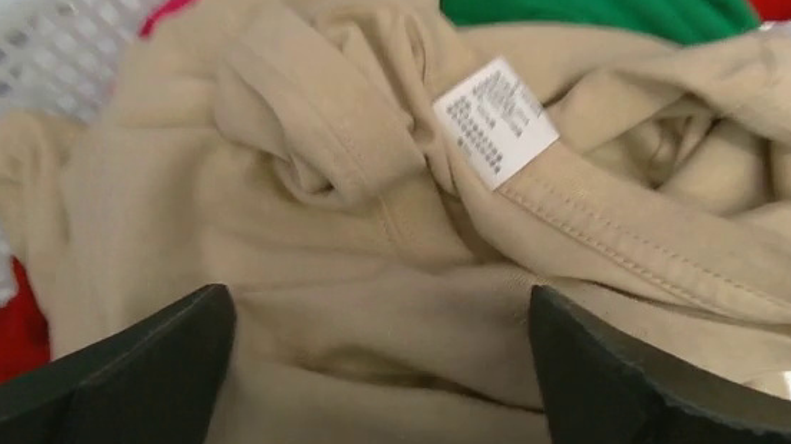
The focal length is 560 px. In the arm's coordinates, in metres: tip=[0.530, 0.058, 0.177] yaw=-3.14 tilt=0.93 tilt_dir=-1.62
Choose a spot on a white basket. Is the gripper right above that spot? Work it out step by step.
White basket: pixel (35, 35)
Where the gripper would land: (378, 295)
Offset right in the image ≈ -0.130 m
Offset up in the image ≈ 0.094 m
Image right, in the arm's axes = (cos(yaw), sin(yaw)) = (cos(-3.14), sin(-3.14)) = (-1.000, -0.002)
Image up, in the arm's axes = (-sin(yaw), cos(yaw)) = (0.002, -1.000)
Move = offset right · image right + offset up · image up = -0.130 · (-1.000, -0.002) + 0.094 · (0.002, -1.000) = (0.130, -0.094) m
Goal = tip + move = (0.530, 0.058) + (0.130, -0.094) = (0.660, -0.036) m
Distance to move = √(0.130² + (-0.094)²) = 0.160 m
Lined up (within 0.02 m)? 0.160 ≥ 0.02, so no
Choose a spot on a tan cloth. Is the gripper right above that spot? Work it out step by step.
Tan cloth: pixel (254, 202)
Where the gripper would land: (378, 295)
Offset right in the image ≈ -0.036 m
Offset up in the image ≈ 0.026 m
Image right, in the arm's axes = (cos(yaw), sin(yaw)) = (cos(-3.14), sin(-3.14)) = (-1.000, -0.002)
Image up, in the arm's axes = (-sin(yaw), cos(yaw)) = (0.002, -1.000)
Move = offset right · image right + offset up · image up = -0.036 · (-1.000, -0.002) + 0.026 · (0.002, -1.000) = (0.036, -0.026) m
Goal = tip + move = (0.530, 0.058) + (0.036, -0.026) = (0.566, 0.032) m
Distance to move = √(0.036² + (-0.026)²) = 0.044 m
Lined up (within 0.02 m)? 0.044 ≥ 0.02, so no
